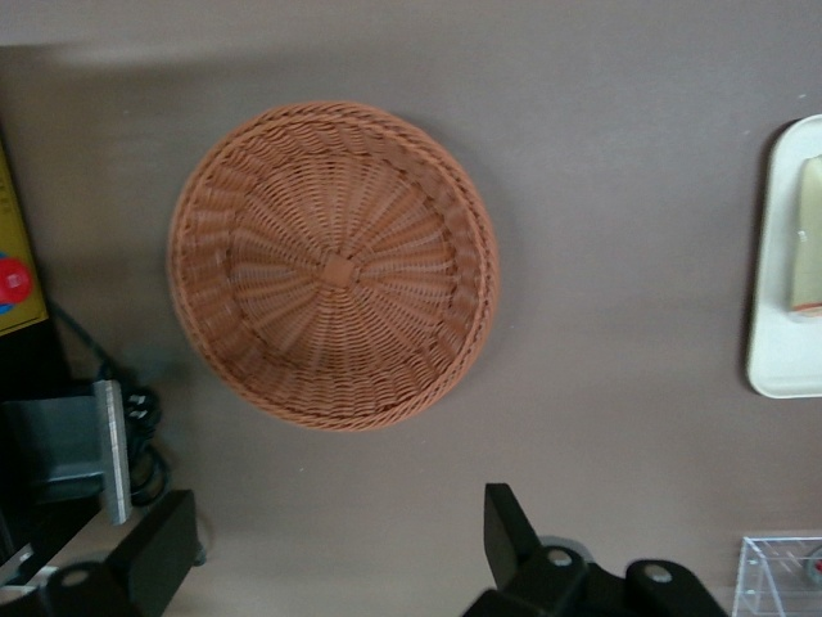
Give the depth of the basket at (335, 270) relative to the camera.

480 millimetres.

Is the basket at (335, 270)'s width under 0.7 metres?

Yes.

